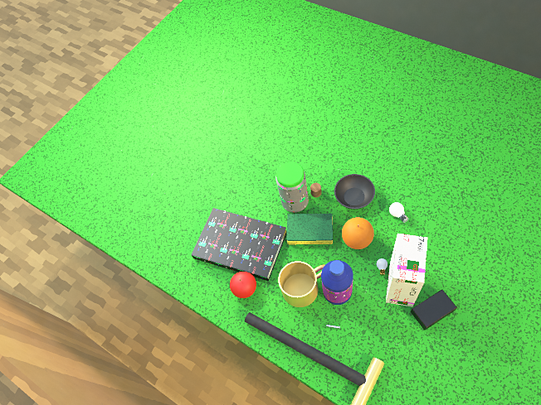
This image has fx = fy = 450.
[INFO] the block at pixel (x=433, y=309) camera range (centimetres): 98
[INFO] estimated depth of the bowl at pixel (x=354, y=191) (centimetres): 119
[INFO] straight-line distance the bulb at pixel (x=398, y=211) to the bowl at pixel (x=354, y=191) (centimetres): 13
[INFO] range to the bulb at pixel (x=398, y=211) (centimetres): 111
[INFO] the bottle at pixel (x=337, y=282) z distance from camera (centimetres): 95
